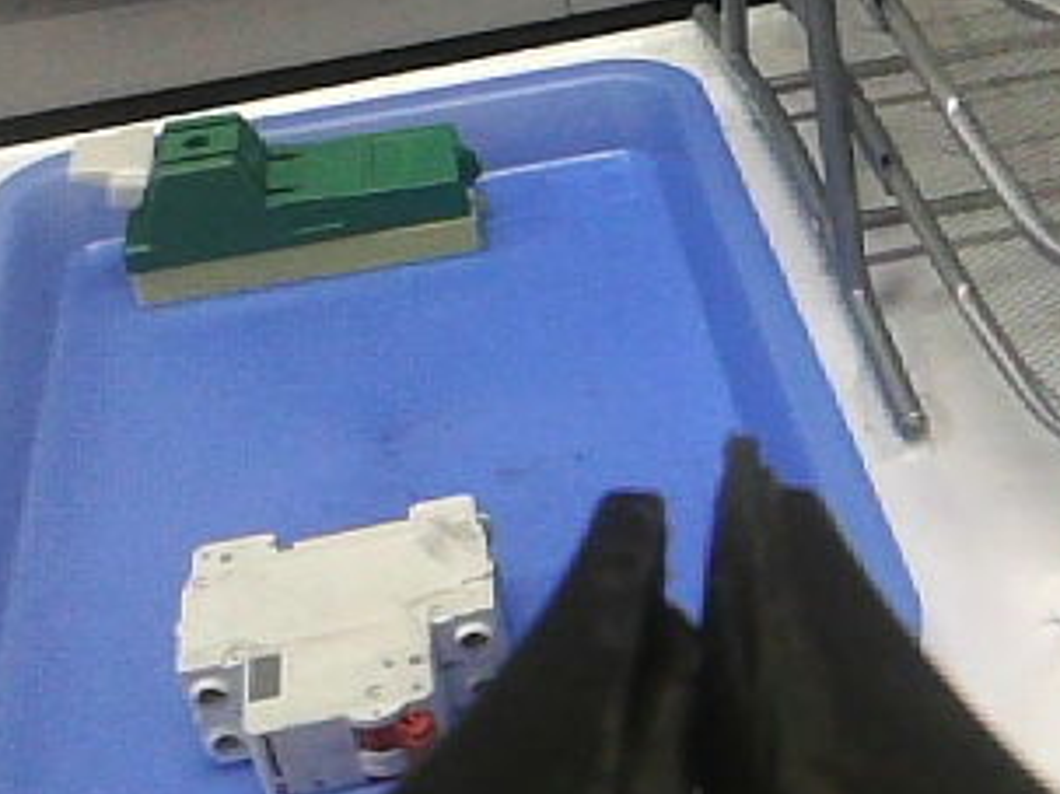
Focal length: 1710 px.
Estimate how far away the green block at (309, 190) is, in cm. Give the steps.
Real span: about 11.7 cm
Edges: (131, 216), (477, 167)
Apparent span = sqrt((477 - 131)^2 + (216 - 167)^2) = 349 px
Depth = focal length * real span / apparent span = 1710 * 11.7 / 349 = 57.3 cm
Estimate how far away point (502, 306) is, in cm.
58.1
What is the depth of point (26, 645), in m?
0.470
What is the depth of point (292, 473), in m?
0.518
